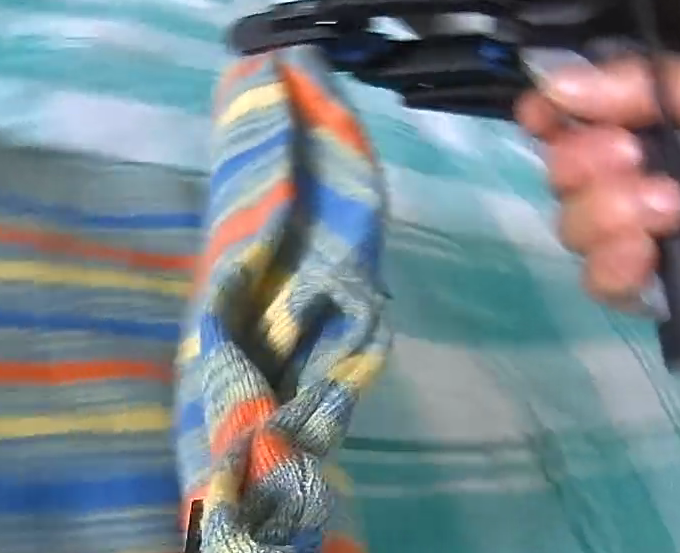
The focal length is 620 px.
Estimate the distance from the camera to the spot at <488, 373>. Report lengths in cm. Use a full sentence.
The camera sees the spot at <488, 373> at a depth of 36.9cm.
What is the depth value of the spot at <417, 204> in cm? Use a full sentence.
The spot at <417, 204> has a depth from the camera of 48.6cm.
What's the distance from my viewpoint to the spot at <108, 90> in cm? Use a full sentence.
The spot at <108, 90> has a depth from the camera of 39.4cm.
How far away from the viewer does the spot at <1, 67> sit in cm? Use a full sentence.
The spot at <1, 67> sits 35.4cm from the camera.
